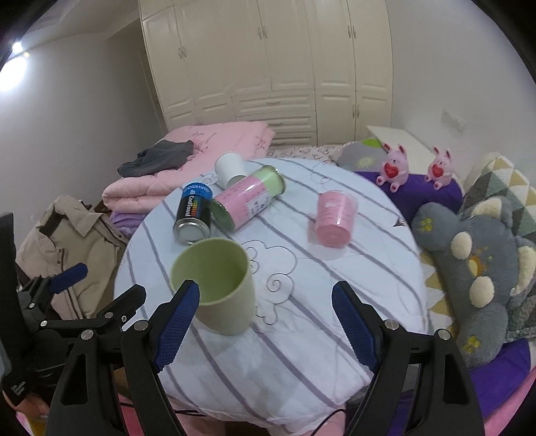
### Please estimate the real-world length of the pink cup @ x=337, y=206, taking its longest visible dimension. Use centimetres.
About 8.7 cm

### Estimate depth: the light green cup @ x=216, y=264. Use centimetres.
About 22.5 cm

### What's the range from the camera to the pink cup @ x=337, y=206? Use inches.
About 11.3 in

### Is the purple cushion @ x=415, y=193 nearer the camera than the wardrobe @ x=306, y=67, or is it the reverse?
The purple cushion

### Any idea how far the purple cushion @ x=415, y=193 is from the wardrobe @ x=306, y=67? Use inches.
About 61.4 in

